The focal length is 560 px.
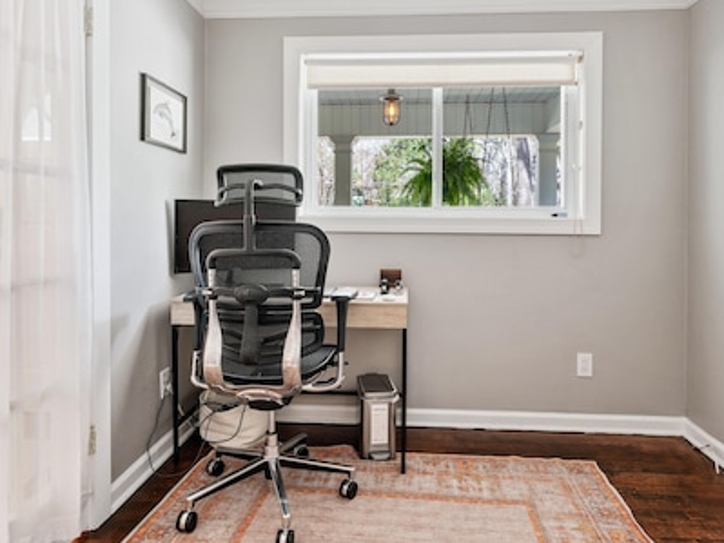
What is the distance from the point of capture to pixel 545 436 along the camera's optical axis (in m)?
3.20

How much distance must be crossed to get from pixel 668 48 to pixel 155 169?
2.83 m

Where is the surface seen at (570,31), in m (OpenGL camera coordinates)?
(1.17, 1.35, -3.15)

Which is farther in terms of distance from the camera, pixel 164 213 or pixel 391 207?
pixel 391 207

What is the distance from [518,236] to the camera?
3.25 m

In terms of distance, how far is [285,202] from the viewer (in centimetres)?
239

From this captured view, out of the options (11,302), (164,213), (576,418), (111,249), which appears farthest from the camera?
(576,418)

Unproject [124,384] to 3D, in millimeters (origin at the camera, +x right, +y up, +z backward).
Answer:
(-1014, -476, -2390)

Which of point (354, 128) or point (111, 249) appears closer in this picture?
point (111, 249)

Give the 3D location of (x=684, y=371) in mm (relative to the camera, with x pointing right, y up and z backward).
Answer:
(1809, -556, -3217)

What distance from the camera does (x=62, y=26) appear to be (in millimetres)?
1869

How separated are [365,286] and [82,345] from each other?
1665 mm

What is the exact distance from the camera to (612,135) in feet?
10.4

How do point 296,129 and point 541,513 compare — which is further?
point 296,129

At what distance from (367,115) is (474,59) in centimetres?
71

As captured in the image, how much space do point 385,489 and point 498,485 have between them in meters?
0.51

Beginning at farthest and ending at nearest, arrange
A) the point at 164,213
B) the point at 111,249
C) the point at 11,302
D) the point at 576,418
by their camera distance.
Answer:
the point at 576,418 > the point at 164,213 > the point at 111,249 > the point at 11,302

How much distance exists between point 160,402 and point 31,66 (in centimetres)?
164

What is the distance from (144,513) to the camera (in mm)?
2296

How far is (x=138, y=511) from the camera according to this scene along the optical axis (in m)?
2.31

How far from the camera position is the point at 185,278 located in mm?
3065

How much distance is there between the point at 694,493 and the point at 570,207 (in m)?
1.57

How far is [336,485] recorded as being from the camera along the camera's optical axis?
8.37ft
